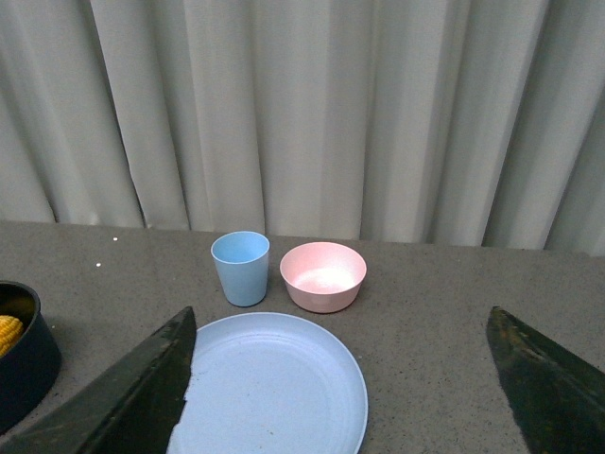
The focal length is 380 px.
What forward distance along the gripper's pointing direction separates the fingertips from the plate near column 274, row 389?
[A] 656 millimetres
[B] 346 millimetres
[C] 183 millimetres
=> C
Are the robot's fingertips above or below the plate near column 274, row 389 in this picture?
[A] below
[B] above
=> B
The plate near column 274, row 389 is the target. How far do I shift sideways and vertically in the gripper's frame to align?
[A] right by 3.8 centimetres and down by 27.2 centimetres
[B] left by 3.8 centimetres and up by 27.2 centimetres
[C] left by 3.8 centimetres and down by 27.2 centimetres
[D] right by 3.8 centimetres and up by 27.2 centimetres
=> C
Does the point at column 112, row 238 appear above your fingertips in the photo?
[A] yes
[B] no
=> A
